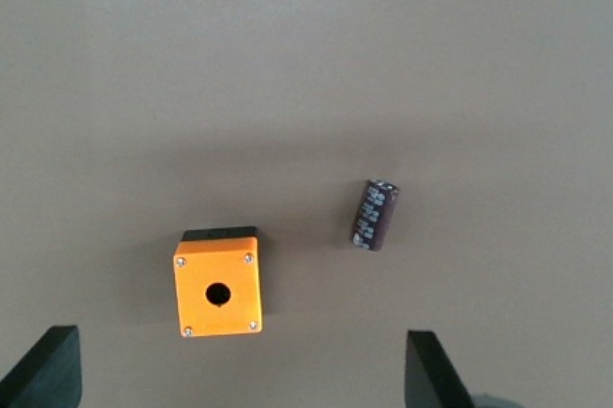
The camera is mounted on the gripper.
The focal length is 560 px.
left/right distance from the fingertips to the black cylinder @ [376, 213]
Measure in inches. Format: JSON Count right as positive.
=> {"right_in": 3.9}
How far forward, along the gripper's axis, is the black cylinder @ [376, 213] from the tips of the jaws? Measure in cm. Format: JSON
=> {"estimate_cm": 34.5}
